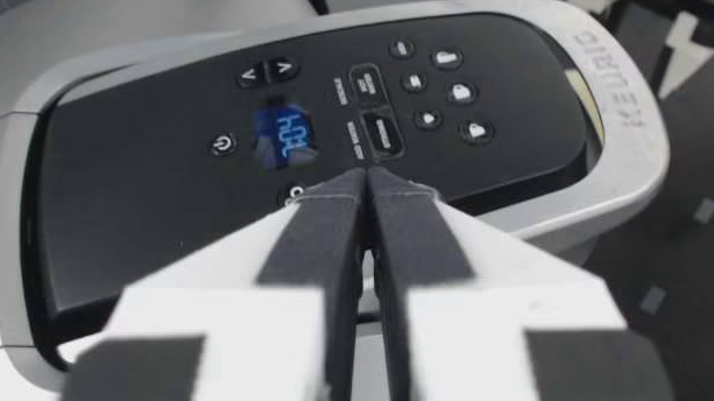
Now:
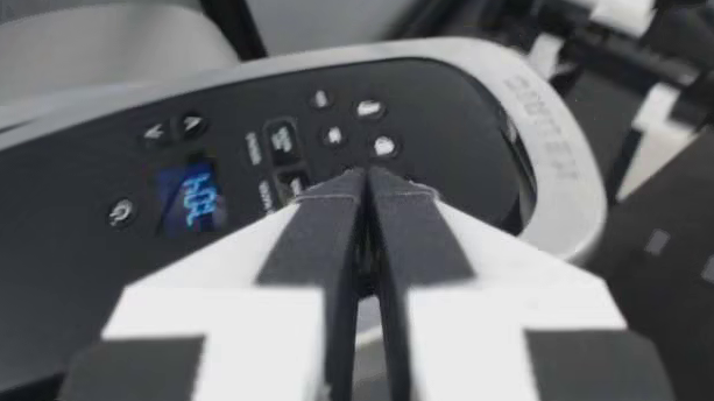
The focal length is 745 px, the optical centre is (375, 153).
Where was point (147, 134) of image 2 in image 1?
[243, 76]
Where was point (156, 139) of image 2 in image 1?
[252, 80]
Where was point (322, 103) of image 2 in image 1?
[403, 52]
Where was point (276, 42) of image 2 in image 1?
[337, 5]
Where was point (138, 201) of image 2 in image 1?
[237, 134]
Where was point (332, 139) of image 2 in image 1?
[413, 84]
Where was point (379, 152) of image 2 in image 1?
[457, 97]
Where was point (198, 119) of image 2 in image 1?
[289, 64]
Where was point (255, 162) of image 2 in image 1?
[343, 103]
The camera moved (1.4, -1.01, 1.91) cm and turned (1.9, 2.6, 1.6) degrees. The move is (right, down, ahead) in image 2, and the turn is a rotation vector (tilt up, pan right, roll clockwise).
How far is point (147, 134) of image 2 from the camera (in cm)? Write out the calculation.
Same point in image 1: (243, 76)
Lens distortion: small
Without the rotation = (243, 76) rotated by (-1.9, -2.6, -1.6) degrees = (206, 105)
Shift in x = 206 - 147 = 59 px
Pixels from centre = 206 - 375 = -169 px
Depth = (focal length · move right - pixels from centre · move ahead) / shift = (745 · 1.4 - (-169) · 1.91) / 59 = (1043 - (-322.79)) / 59 = 1365.79 / 59 = 23.1 cm
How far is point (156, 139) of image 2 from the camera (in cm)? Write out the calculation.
Same point in image 1: (252, 80)
Lens distortion: small
Without the rotation = (252, 80) rotated by (-1.9, -2.6, -1.6) degrees = (216, 108)
Shift in x = 216 - 156 = 60 px
Pixels from centre = 216 - 375 = -159 px
Depth = (focal length · move right - pixels from centre · move ahead) / shift = (745 · 1.4 - (-159) · 1.91) / 60 = (1043 - (-303.69)) / 60 = 1346.69 / 60 = 22.4 cm
